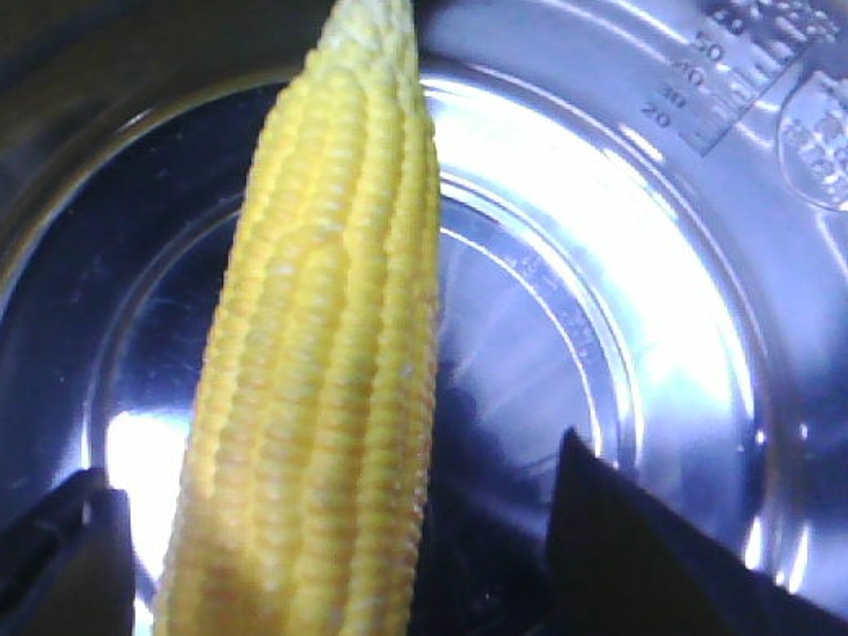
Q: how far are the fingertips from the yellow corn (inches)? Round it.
It's 1 in.
